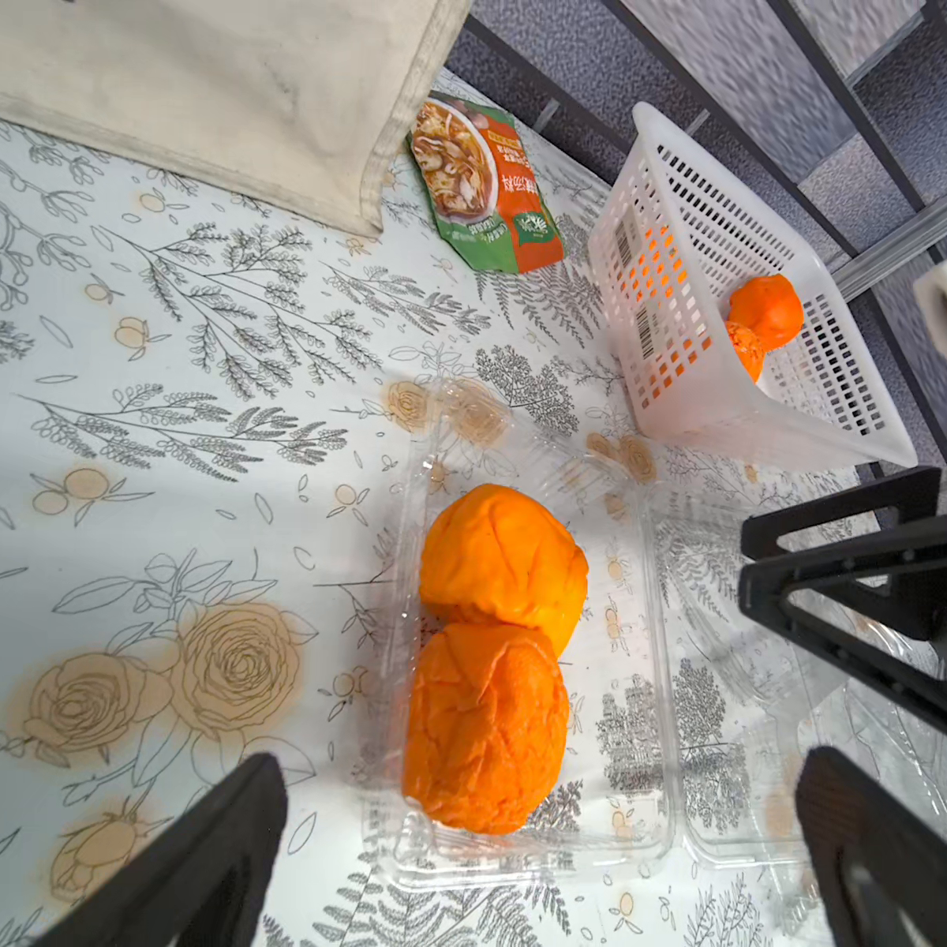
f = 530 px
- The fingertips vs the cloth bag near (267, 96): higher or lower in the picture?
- lower
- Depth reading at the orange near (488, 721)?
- 17.7 centimetres
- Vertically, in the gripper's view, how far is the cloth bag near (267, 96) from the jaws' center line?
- 12.2 centimetres up
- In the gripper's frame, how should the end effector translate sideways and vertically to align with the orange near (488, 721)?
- 1.6 centimetres left, then 6.2 centimetres down
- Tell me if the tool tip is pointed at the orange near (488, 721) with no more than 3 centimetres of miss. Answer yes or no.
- no
